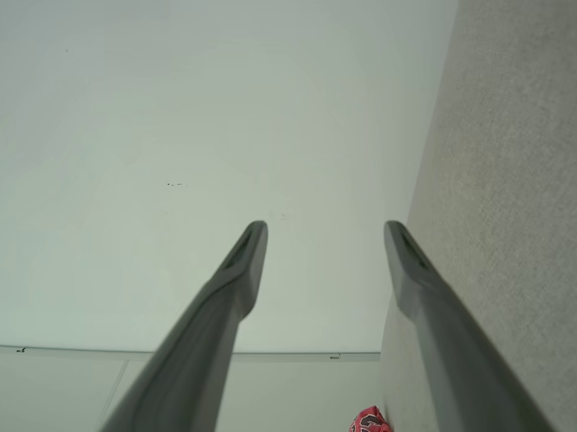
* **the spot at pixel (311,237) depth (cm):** 79.1
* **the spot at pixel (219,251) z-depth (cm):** 86.1
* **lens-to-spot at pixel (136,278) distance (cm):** 97.3
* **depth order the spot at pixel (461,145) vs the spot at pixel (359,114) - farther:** spot at pixel (359,114)
